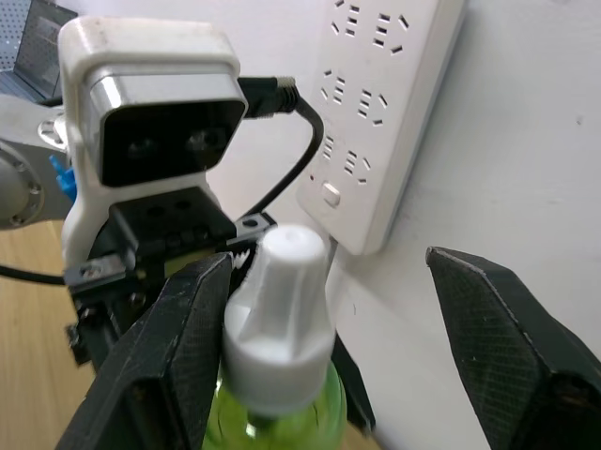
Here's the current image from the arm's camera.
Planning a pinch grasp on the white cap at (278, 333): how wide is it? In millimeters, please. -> 25 millimeters.
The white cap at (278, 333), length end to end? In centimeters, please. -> 4.6 centimeters.
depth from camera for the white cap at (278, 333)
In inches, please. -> 3.3 inches.
